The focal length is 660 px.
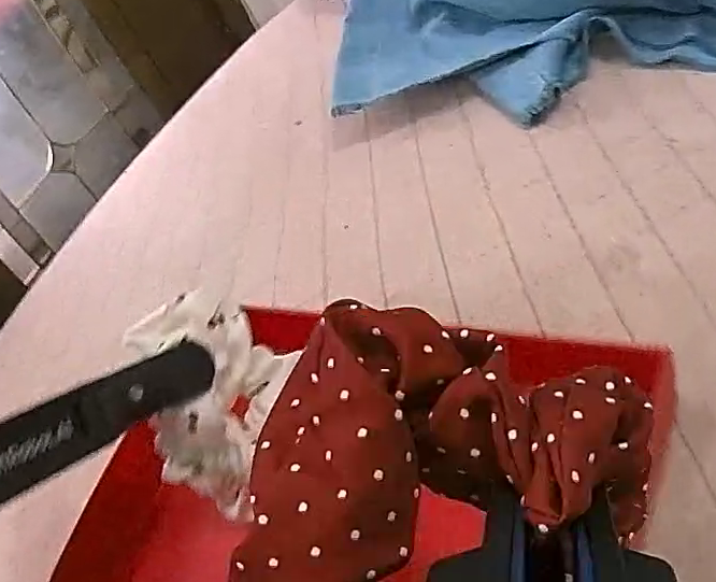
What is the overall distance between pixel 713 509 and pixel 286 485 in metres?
0.152

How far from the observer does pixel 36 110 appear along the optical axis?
2.965 ft

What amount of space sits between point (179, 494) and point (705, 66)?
386 millimetres

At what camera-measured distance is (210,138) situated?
1.974ft

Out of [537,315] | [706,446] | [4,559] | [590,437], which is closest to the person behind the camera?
[590,437]

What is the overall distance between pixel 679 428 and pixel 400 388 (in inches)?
5.62

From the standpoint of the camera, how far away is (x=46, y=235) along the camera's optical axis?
3.118 feet

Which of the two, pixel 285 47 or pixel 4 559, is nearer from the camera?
pixel 4 559

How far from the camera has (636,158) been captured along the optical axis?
322 mm

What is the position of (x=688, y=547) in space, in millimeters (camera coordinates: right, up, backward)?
(105, -85, -185)

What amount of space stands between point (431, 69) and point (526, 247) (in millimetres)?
187

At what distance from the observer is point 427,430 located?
12.2 cm

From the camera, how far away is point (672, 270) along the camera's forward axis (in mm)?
263

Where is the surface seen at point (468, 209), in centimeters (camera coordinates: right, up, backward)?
(5.9, 4.5, -35.4)

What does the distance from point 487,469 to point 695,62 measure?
35.1 centimetres

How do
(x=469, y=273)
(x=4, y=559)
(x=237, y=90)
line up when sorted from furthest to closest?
(x=237, y=90)
(x=4, y=559)
(x=469, y=273)

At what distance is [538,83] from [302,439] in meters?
0.316

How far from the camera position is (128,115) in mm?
1015

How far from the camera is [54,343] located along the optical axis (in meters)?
0.504

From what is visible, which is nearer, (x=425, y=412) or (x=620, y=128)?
(x=425, y=412)

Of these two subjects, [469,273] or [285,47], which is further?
[285,47]

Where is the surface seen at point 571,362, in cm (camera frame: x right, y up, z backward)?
(7.5, -2.5, -22.3)

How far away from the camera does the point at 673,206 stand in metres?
0.287
